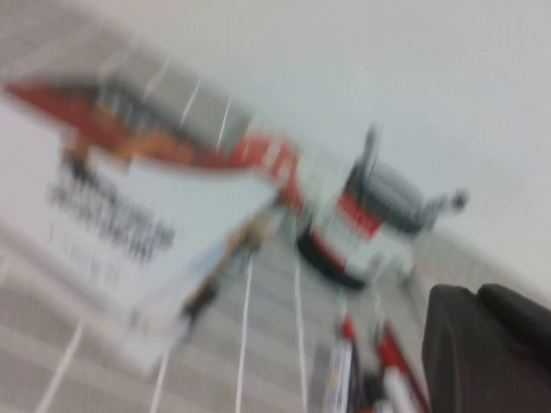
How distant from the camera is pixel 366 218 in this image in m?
0.445

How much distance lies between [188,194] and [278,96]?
0.370m

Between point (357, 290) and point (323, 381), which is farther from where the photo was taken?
point (357, 290)

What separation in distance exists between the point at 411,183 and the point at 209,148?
39.9cm

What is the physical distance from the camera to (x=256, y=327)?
1.174 ft

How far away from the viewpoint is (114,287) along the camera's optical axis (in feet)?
0.925

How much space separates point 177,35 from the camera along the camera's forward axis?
705 mm

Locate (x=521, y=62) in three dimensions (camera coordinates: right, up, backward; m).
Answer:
(0.337, 0.203, -0.706)

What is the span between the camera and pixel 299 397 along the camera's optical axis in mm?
328

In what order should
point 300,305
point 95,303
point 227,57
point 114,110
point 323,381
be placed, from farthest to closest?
point 227,57 > point 114,110 > point 300,305 > point 323,381 > point 95,303

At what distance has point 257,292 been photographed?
392mm

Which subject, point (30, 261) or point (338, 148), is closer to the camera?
point (30, 261)

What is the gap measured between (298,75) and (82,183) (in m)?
0.450

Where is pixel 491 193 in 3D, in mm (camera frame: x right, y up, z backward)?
(340, 31, -809)

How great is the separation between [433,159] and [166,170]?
0.487m

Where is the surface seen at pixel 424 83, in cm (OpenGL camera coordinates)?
(21.4, 18.0, -72.6)

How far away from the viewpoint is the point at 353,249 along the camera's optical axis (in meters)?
0.454

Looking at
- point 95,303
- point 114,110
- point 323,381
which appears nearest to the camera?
point 95,303

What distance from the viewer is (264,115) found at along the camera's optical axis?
756 millimetres

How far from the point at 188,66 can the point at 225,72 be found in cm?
5.3

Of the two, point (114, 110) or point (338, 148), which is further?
point (338, 148)

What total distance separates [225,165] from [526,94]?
469 millimetres

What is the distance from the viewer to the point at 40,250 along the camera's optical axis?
0.275 metres
